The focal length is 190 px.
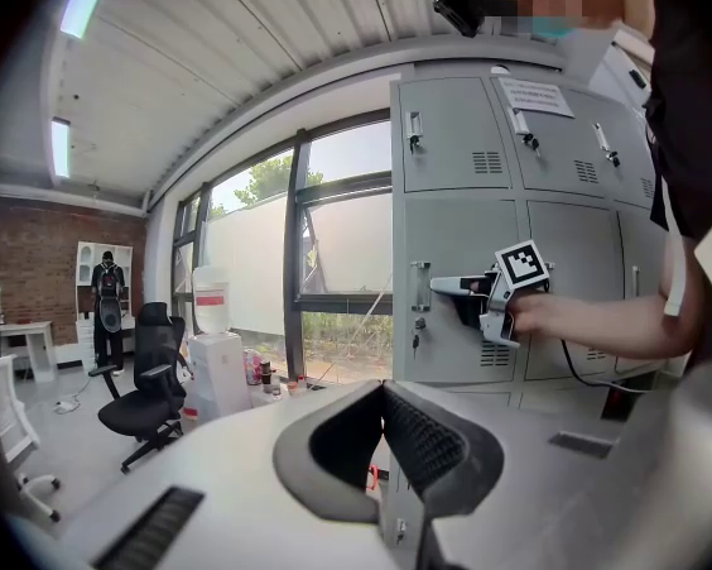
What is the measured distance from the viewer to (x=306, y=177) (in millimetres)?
1532

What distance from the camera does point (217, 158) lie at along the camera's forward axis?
1730 millimetres

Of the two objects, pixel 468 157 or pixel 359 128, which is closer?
pixel 468 157

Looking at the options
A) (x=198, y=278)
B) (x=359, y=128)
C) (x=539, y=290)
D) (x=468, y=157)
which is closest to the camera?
(x=539, y=290)

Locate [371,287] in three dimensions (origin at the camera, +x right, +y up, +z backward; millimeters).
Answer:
(106, -17, -1281)

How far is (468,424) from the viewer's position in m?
0.054

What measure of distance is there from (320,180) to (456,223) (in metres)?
1.406

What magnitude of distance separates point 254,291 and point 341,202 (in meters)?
1.129

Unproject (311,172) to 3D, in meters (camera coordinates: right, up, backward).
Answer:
(-0.399, 0.966, -1.514)

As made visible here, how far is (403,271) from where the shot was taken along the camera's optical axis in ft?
1.417

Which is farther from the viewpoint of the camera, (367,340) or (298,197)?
(298,197)

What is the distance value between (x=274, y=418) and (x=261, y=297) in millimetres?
1802

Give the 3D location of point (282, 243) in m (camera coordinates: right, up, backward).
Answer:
(-0.627, 0.353, -1.570)

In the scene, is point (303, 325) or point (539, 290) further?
point (303, 325)

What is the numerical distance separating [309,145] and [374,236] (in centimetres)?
112.7

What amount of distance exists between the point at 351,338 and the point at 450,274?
3.471 feet

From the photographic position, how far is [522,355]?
0.320 meters

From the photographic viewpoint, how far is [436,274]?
1.323ft

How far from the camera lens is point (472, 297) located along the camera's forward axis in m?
0.281

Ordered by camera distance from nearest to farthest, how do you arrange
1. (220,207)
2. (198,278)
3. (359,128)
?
(198,278)
(359,128)
(220,207)

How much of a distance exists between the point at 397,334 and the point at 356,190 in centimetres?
118.3

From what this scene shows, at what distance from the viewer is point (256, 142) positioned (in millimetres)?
1571

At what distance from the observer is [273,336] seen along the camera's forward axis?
5.272 feet
